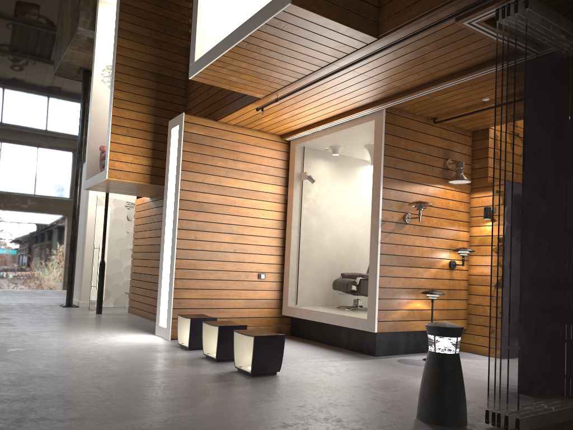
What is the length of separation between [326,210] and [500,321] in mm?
4618

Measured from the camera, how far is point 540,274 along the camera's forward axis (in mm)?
3434

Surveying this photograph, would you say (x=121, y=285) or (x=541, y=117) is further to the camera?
(x=121, y=285)

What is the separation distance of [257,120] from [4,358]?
420 cm

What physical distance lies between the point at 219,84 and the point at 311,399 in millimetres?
3572

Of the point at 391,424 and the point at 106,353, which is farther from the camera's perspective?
the point at 106,353

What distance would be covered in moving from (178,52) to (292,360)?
5323 millimetres

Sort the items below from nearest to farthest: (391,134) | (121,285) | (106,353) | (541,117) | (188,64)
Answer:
1. (541,117)
2. (106,353)
3. (391,134)
4. (188,64)
5. (121,285)

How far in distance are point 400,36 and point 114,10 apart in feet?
21.6

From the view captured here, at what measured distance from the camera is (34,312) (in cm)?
914

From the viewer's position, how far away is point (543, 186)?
348 centimetres

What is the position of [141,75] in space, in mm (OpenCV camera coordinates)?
(-2234, -2531, 7656)

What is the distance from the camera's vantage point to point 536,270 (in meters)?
3.41

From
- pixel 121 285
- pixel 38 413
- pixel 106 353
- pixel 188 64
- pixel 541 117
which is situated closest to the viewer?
pixel 38 413

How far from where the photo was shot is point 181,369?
480 centimetres

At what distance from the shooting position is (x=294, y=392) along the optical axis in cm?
415

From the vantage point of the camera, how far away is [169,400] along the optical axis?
3.73 meters

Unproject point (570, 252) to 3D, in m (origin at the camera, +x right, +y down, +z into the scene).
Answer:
(2.10, 0.10, 3.67)

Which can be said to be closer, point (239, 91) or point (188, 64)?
point (239, 91)

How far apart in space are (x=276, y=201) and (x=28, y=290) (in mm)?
10473

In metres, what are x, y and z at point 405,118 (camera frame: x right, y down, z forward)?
(1.49, -1.52, 6.23)

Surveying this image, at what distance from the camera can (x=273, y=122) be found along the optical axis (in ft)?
22.9

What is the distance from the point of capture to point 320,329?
7.03m
